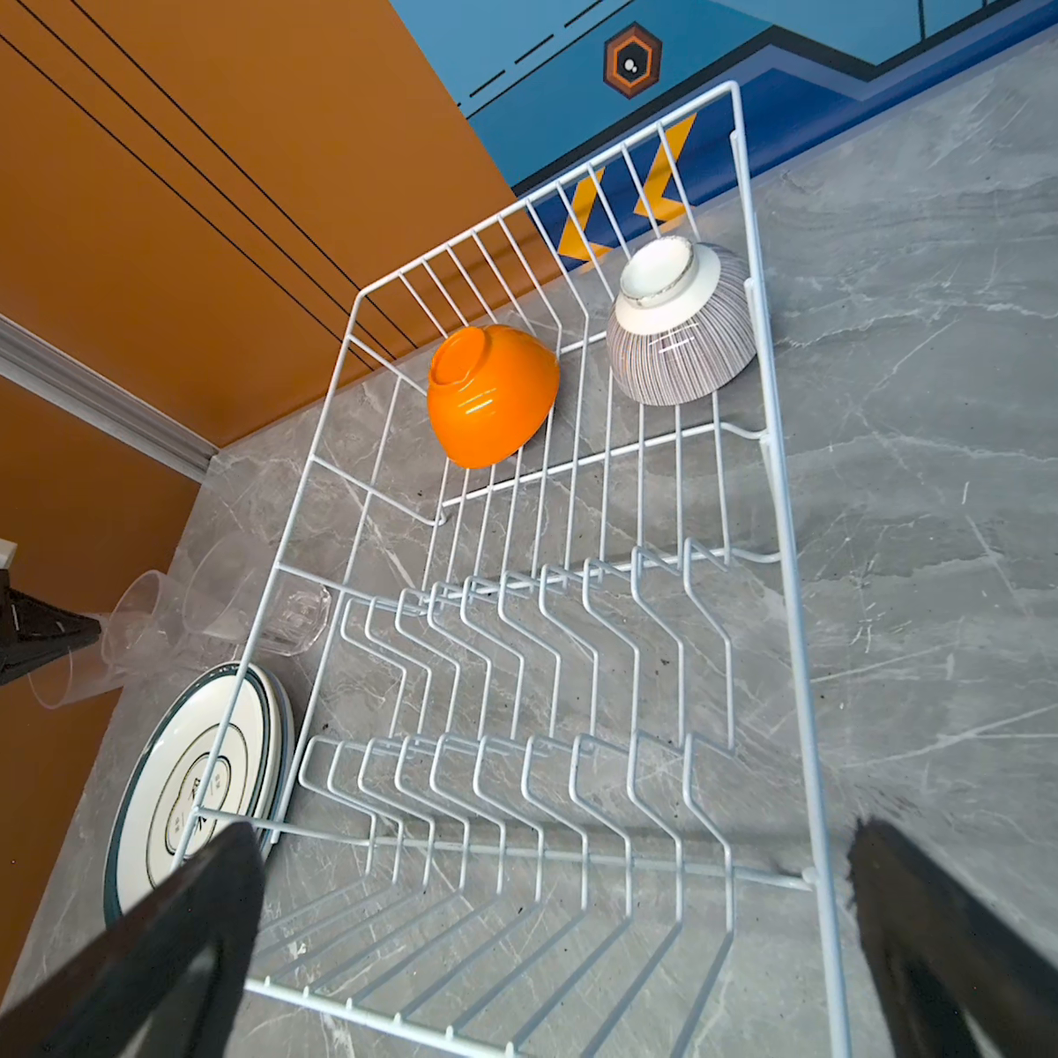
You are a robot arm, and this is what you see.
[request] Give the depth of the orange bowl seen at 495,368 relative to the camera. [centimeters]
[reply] Approximately 43.4 cm.
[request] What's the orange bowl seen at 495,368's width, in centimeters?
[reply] Looks like 9.4 cm.
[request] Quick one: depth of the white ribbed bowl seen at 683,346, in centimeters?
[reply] Close to 36.3 cm.
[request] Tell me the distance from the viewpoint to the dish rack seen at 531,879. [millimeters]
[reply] That's 329 mm.
